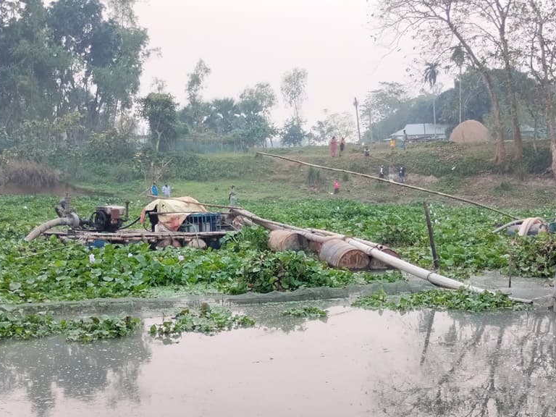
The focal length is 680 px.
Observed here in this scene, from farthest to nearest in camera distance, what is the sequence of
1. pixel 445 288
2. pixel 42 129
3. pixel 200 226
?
pixel 42 129, pixel 200 226, pixel 445 288

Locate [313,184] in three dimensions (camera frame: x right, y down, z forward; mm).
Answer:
(1936, -1308, 36735)

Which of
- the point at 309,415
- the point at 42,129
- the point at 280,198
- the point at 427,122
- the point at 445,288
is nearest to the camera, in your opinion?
the point at 309,415

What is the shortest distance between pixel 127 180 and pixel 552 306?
33904 mm

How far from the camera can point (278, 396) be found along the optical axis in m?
5.19

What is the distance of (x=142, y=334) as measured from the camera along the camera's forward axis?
23.4 ft

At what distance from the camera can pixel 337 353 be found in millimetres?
6359

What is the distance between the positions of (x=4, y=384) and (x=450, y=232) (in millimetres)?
11706

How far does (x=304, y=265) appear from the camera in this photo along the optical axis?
939 centimetres

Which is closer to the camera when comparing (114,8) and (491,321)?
(491,321)

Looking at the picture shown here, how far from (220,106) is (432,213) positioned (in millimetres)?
41676

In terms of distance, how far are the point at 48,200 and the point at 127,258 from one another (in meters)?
23.3

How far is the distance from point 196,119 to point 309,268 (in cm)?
5110

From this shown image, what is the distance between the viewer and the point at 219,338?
6960 millimetres

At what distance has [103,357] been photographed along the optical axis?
632 centimetres

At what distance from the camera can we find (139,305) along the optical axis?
27.9ft

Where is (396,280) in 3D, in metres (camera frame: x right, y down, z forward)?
(1.72, 1.05, 9.86)

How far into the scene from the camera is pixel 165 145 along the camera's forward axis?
45.1 meters

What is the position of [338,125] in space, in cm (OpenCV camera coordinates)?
(669, -916, 7518)

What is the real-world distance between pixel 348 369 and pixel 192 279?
15.0ft

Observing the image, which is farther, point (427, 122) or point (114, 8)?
point (427, 122)

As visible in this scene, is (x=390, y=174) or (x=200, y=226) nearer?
(x=200, y=226)

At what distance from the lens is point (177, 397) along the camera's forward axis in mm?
5226
